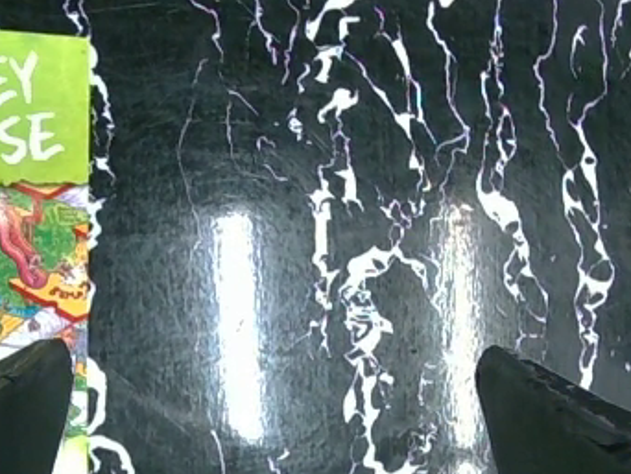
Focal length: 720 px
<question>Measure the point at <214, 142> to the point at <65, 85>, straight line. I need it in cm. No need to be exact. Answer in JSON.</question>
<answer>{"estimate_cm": 7}</answer>
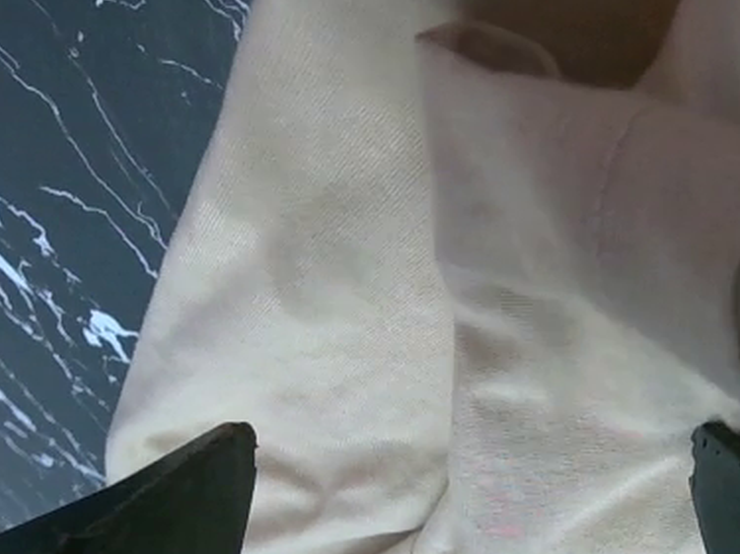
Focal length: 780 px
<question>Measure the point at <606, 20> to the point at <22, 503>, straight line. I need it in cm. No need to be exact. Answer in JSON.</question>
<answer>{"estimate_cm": 43}</answer>
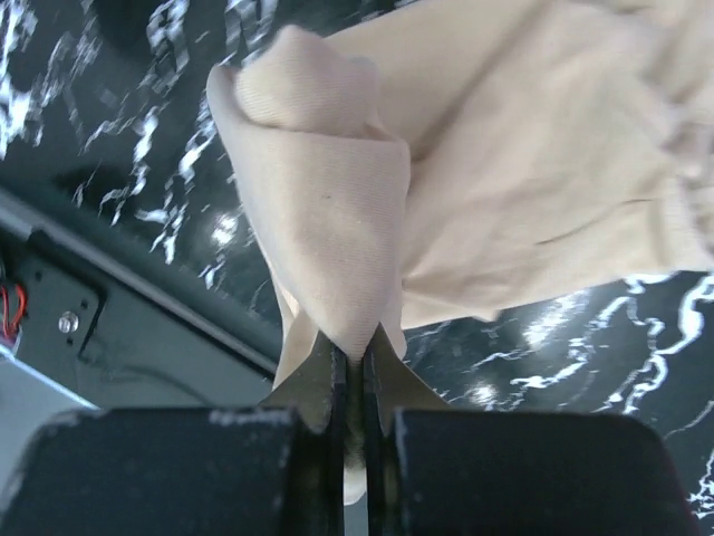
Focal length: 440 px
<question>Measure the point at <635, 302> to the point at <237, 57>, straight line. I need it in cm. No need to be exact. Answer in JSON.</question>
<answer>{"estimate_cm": 30}</answer>
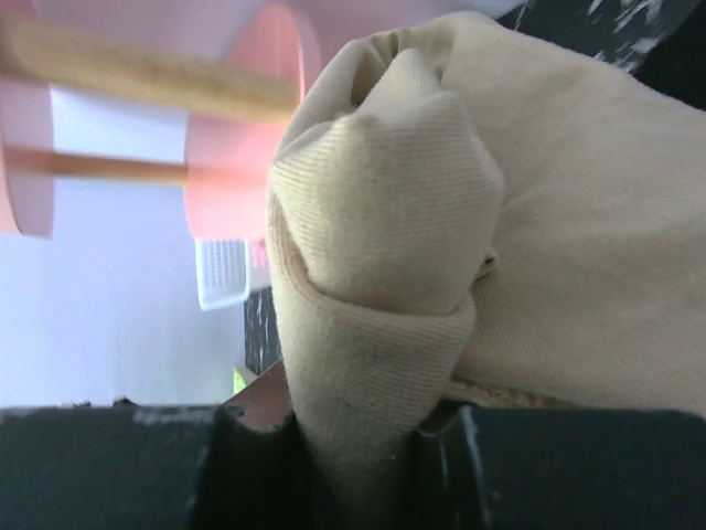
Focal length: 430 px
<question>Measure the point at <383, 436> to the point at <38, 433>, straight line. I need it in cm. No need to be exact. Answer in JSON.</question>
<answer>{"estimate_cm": 5}</answer>
